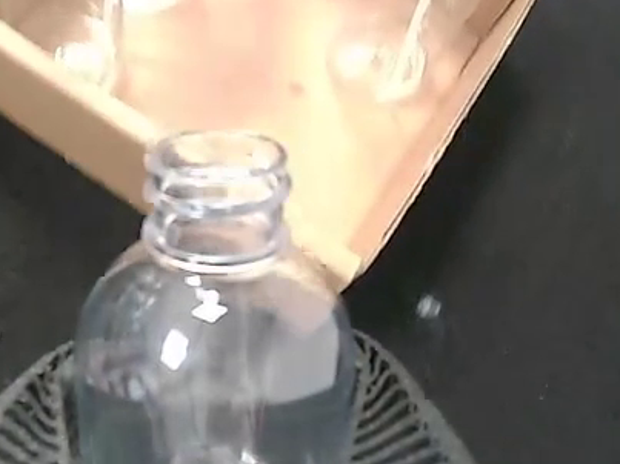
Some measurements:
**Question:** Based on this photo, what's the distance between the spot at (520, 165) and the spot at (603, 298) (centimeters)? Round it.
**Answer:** It's about 6 cm.

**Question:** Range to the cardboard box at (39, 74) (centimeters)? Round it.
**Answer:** The camera is 19 cm from the cardboard box at (39, 74).

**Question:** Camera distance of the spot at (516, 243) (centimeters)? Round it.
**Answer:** The camera is 26 cm from the spot at (516, 243).

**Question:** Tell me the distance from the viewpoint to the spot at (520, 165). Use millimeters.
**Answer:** It's roughly 267 mm from the lens.

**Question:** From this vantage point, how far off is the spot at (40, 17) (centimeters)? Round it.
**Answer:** It's roughly 25 cm from the lens.

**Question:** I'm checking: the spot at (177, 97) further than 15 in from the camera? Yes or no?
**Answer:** No

